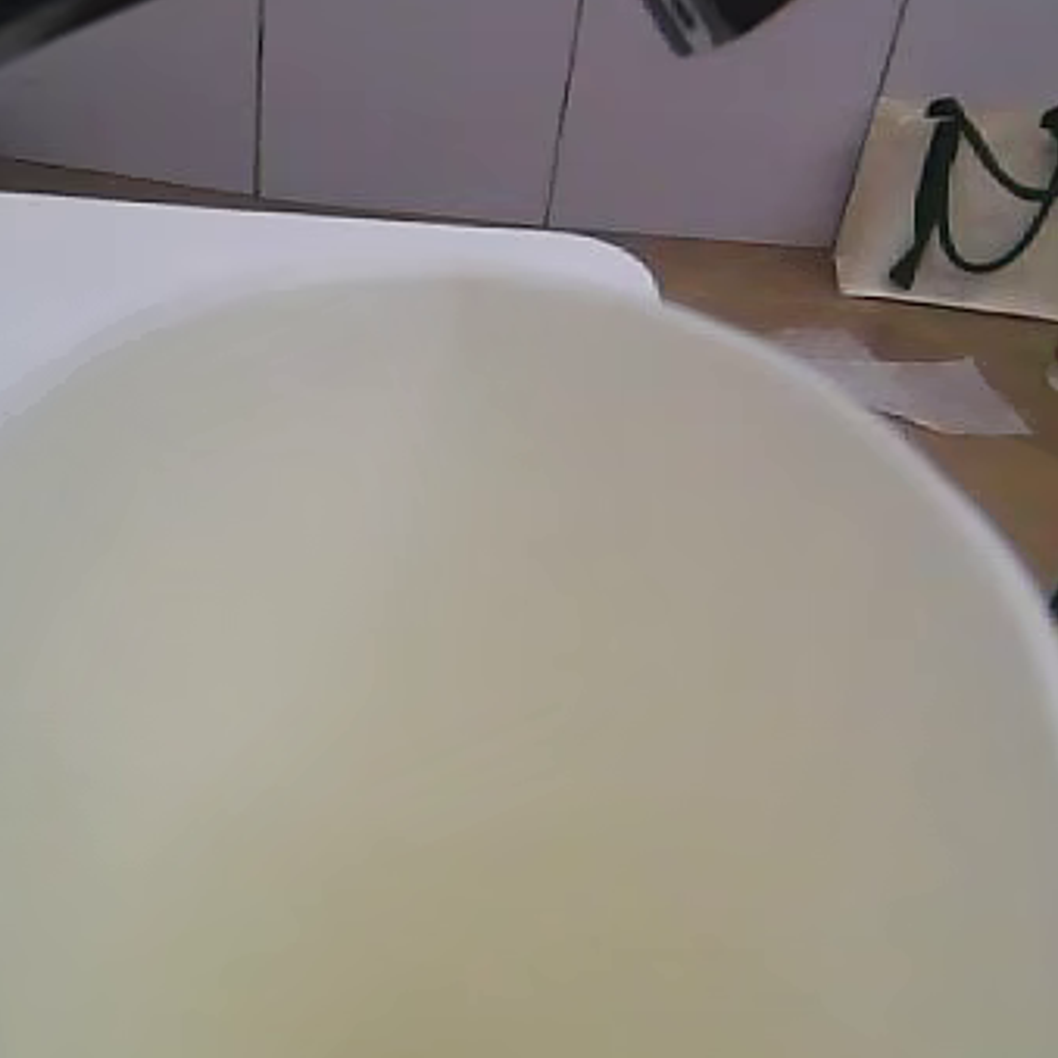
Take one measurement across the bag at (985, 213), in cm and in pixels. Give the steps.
Real span ≈ 26.1 cm
Opposite edges: (974, 307), (998, 112)
Apparent span = √((998 - 974)² + (307 - 112)²) = 196 px
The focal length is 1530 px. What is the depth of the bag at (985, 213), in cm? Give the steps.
Distance from the camera = focal length · real span / apparent span = 1530 · 26.1 / 196 = 203.7 cm
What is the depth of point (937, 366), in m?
2.023
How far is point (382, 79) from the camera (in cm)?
198.8
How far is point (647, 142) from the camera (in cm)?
205.3
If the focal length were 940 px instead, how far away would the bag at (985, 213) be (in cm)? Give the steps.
Distance from the camera = focal length · real span / apparent span = 940 · 26.1 / 196 = 125.2 cm
